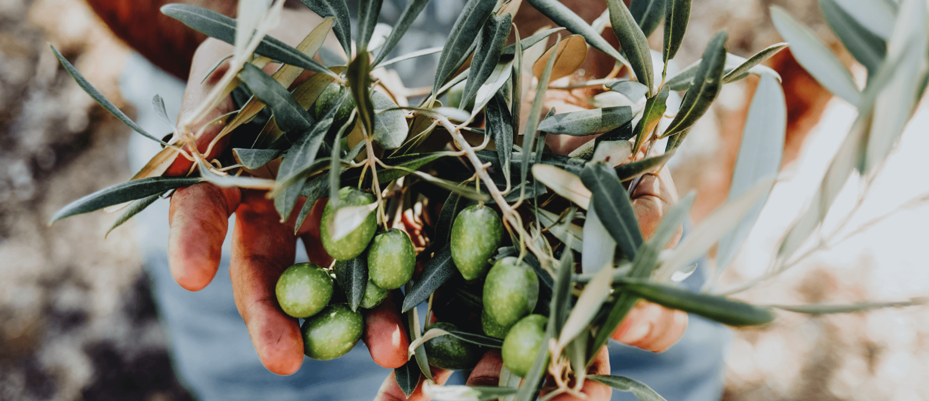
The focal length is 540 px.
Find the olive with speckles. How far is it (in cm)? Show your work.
Location: (510, 291)
Edges: (502, 327), (516, 258)
Span in the image = √((516 − 502)² + (327 − 258)²) = 70 px
True span ≈ 2.6 cm
Distance from the camera = focal length × true span ÷ span in the image = 540 × 2.6 ÷ 70 = 20.1 cm
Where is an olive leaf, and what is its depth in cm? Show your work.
Location: (755, 160)
Edges: (724, 268), (776, 80)
Span in the image = √((776 − 724)² + (268 − 80)²) = 195 px
True span ≈ 6.4 cm
Distance from the camera = focal length × true span ÷ span in the image = 540 × 6.4 ÷ 195 = 17.7 cm
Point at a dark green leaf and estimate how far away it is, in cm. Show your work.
Location: (701, 303)
Edges: (621, 285), (771, 320)
Span in the image = √((771 − 621)² + (320 − 285)²) = 154 px
True span ≈ 4.2 cm
Distance from the camera = focal length × true span ÷ span in the image = 540 × 4.2 ÷ 154 = 14.7 cm
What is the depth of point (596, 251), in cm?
19.4
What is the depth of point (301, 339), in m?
0.26
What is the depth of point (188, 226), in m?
0.24
